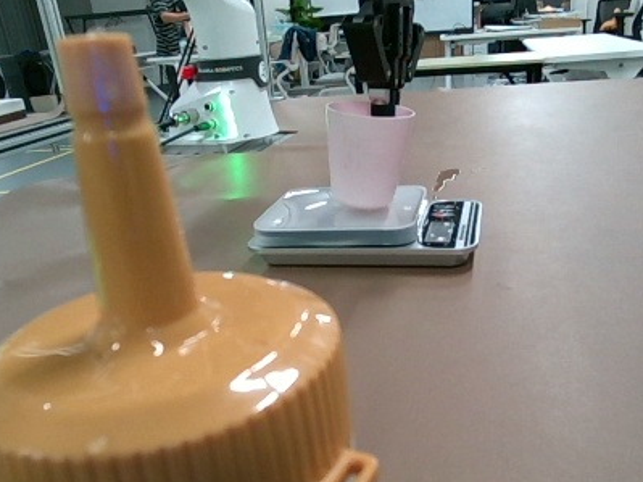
Q1. If this photo were flipped left-to-right, would the orange cap at pixel x=157, y=424 be to the left or right of the cup at pixel x=365, y=144? Answer in JSON.
A1. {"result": "right"}

Q2. If the image is revealed gradually from the bottom up, which of the orange cap at pixel x=157, y=424 or the cup at pixel x=365, y=144 appears last? Answer in JSON.
A2. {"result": "the cup"}

Q3. Which way does the orange cap at pixel x=157, y=424 slide in the picture if it's pulled toward the cup at pixel x=365, y=144, right or left? Answer in JSON.
A3. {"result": "right"}

Q4. If both were the same real size, which would look smaller in the photo: the cup at pixel x=365, y=144 or the orange cap at pixel x=157, y=424? Answer in JSON.
A4. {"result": "the cup"}

